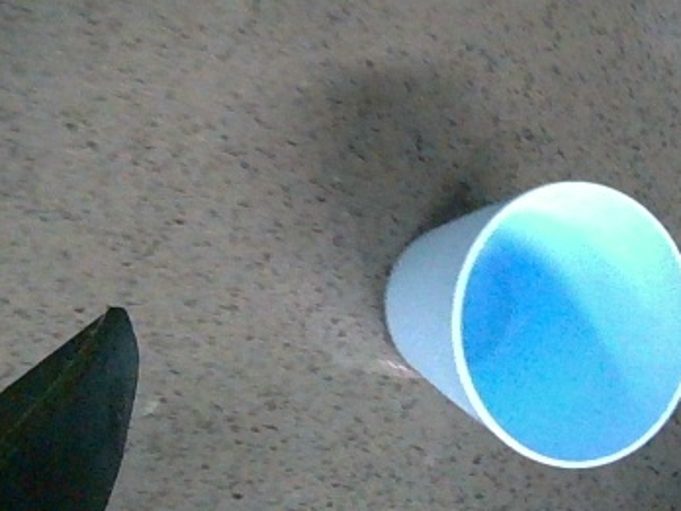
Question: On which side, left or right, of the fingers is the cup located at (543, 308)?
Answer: Right.

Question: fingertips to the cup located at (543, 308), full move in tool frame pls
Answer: 5.0 centimeters to the right, 10.2 centimeters down, 13.1 centimeters forward.

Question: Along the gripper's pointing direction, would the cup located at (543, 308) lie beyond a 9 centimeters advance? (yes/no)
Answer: Yes.

